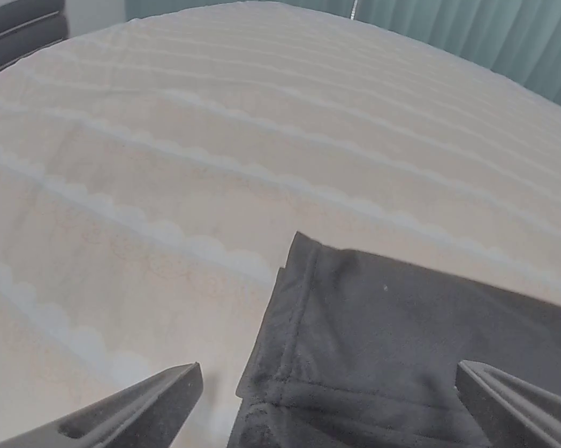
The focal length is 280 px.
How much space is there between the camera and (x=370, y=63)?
1.564 ft

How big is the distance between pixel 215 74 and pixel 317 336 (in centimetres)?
35.1

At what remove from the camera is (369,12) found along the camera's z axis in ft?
3.860

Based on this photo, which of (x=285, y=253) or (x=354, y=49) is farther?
(x=354, y=49)

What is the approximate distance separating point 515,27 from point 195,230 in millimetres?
1687

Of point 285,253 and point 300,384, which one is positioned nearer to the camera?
point 300,384

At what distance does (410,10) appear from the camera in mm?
1085

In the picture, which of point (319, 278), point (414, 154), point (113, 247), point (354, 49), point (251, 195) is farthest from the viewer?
point (354, 49)

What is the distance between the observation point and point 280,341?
112 mm

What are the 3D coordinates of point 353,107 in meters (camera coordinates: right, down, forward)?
(0.085, -0.143, 0.315)

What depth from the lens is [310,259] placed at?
0.143 metres

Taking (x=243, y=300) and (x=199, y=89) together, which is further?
(x=199, y=89)

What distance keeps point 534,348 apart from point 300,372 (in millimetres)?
157

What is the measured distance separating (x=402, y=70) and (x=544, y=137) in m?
0.336

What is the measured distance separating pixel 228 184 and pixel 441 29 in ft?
5.039

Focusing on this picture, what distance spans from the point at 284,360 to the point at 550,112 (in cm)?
108.2

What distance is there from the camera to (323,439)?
8.8cm

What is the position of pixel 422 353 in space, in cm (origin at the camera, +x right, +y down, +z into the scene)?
(6.8, 6.4, 11.6)

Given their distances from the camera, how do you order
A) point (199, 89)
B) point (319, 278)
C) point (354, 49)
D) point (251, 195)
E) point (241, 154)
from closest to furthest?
point (319, 278)
point (251, 195)
point (241, 154)
point (199, 89)
point (354, 49)

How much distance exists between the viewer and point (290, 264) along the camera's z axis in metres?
0.142

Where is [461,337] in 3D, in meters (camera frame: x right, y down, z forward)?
(0.097, 0.062, 0.124)

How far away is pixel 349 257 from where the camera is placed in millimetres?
150

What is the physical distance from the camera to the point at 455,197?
8.54 inches
